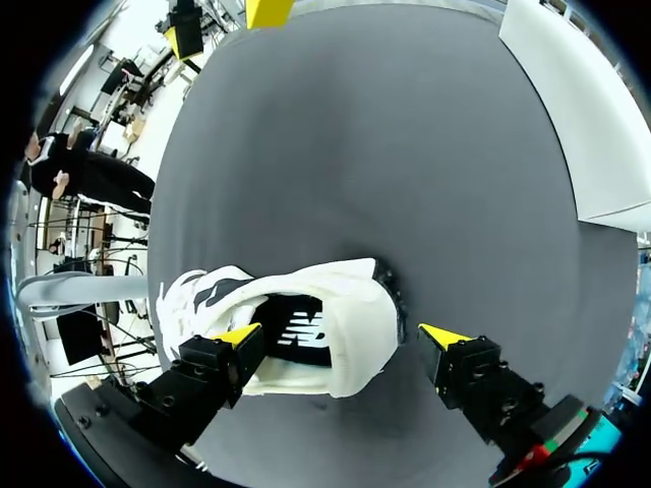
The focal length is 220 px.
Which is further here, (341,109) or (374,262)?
(341,109)

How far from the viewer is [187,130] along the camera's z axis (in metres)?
0.273

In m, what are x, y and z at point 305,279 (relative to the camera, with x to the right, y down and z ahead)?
(-0.020, 0.016, 0.120)

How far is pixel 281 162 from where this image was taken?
0.715 ft

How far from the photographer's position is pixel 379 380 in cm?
18.4

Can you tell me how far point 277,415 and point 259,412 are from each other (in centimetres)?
2.9

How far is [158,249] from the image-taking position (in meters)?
0.268

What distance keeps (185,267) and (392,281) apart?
274 millimetres

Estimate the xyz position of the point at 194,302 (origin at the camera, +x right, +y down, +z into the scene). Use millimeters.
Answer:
(-136, 49, 161)

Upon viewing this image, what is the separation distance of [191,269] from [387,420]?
31.1 cm

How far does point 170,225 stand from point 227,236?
14.4 centimetres

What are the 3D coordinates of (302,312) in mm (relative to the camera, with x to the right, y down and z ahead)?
(-30, 48, 160)

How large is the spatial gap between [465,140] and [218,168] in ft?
1.000

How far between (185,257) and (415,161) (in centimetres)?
31.6

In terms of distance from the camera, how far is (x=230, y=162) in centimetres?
23.6

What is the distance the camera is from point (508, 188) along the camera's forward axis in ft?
0.536

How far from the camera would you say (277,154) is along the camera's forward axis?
22.0 cm

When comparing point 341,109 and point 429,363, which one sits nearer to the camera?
point 429,363

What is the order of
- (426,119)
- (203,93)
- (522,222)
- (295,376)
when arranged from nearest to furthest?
(295,376) → (522,222) → (426,119) → (203,93)

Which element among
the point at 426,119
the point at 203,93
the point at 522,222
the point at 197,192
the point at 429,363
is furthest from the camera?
the point at 203,93

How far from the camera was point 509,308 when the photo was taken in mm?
158

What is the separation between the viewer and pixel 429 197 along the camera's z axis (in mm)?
183

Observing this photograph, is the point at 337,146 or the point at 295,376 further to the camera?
the point at 337,146
